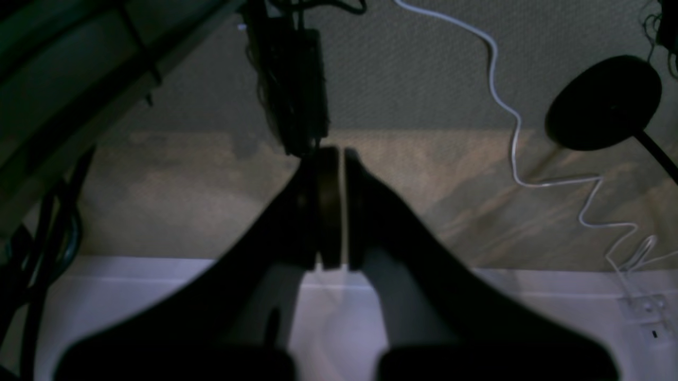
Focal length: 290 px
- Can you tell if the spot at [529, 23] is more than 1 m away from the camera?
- no
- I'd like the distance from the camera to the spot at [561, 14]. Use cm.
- It's roughly 40.1 cm from the lens.
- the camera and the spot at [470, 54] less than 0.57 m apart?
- yes
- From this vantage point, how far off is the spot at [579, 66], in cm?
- Estimated at 44.9 cm.
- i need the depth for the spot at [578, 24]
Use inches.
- About 16.1 in from the camera.
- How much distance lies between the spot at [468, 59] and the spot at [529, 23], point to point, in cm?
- About 8.8 cm.
